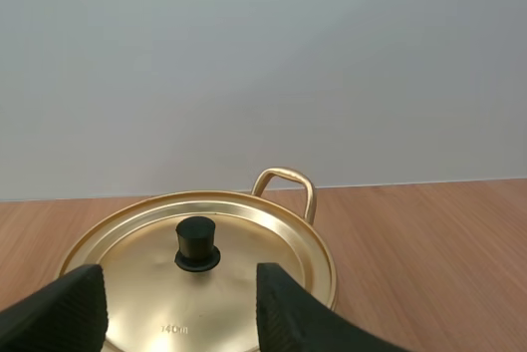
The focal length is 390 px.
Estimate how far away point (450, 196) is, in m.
0.426
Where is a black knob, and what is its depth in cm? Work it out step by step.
Pixel: (198, 254)
Endpoints: (197, 216), (197, 271)
Apparent size = 271 - 216 = 55 px
Real size ≈ 3.2 cm
Depth = focal length × real size / apparent size = 390 × 3.2 / 55 = 22.7 cm
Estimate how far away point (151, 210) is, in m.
0.288
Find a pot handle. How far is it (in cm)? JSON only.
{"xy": [285, 173], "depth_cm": 28.8}
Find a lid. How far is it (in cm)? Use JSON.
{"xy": [178, 256], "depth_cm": 23.1}
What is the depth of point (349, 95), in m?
0.399
